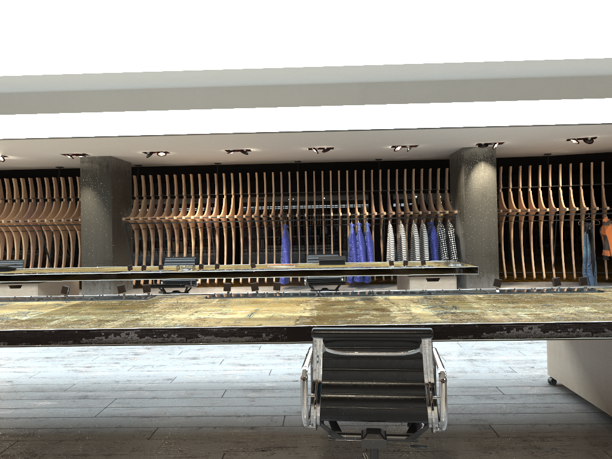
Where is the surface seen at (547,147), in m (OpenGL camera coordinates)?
(4.83, 1.46, -10.62)

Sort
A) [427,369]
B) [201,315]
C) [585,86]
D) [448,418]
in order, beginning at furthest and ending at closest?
1. [585,86]
2. [448,418]
3. [201,315]
4. [427,369]

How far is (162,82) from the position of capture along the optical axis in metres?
5.40

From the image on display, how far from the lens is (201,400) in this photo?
3908mm

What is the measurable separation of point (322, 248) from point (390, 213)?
767 centimetres

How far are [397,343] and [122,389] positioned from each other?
291 centimetres

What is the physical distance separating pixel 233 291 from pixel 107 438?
7.54 metres

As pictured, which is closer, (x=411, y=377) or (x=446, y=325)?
(x=411, y=377)

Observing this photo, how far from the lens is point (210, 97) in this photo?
560cm

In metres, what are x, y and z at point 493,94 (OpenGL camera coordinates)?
(1.95, 1.31, -5.50)

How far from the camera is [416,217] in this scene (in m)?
11.0

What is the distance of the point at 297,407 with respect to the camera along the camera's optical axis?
3.71 metres

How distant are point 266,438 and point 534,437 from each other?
1.58 m

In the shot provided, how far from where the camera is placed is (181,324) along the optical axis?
291 centimetres

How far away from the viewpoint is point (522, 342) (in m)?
5.60

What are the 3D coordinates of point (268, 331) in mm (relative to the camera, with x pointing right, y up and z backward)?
(-197, -576, -2751)

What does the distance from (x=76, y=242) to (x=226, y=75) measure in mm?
15233

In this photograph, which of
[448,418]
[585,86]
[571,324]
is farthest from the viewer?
[585,86]

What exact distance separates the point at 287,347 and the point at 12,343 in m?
3.18

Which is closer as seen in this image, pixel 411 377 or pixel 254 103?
pixel 411 377

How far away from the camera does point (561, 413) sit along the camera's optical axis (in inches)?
137

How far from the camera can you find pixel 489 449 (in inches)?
116

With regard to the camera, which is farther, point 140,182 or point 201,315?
point 140,182
